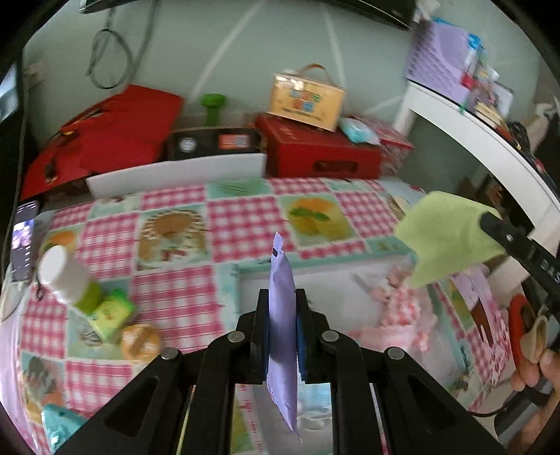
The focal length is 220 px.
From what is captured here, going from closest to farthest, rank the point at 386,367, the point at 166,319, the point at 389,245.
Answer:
the point at 386,367
the point at 166,319
the point at 389,245

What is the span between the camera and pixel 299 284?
0.277 m

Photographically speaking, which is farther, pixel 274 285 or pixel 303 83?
pixel 303 83

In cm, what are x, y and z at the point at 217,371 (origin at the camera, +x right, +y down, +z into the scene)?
(-2.0, 4.3, 5.9)

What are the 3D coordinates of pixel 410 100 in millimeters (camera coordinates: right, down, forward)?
(499, -531, 569)

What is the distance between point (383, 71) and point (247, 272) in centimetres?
85.1

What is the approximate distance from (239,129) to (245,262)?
27.7 centimetres

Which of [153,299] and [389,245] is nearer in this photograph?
[153,299]

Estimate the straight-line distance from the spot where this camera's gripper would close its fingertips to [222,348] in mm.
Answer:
62

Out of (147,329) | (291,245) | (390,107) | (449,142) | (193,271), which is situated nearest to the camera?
(147,329)

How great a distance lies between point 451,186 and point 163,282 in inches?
69.77

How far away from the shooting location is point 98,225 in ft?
0.911

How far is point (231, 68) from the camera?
1.566 ft

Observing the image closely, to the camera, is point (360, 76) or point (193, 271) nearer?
point (193, 271)

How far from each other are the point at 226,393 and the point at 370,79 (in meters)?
0.899

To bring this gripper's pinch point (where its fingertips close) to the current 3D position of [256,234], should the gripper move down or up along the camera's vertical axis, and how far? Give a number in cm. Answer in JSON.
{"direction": "up", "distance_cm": 4.5}

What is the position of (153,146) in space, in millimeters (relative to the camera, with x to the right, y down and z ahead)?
(-243, -184, 335)

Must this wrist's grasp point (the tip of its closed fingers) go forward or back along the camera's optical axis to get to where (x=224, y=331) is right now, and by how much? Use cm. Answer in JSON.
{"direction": "forward", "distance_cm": 9.7}

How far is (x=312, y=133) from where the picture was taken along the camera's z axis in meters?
0.530

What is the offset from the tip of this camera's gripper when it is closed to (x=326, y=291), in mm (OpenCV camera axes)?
(64, 33, 147)

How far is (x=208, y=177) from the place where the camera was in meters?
0.416

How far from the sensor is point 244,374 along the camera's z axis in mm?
66

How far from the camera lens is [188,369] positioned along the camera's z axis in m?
0.065

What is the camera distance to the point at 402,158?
0.656m

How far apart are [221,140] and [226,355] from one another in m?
0.410

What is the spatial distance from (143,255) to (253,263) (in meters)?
0.166

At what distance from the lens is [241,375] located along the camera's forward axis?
66mm
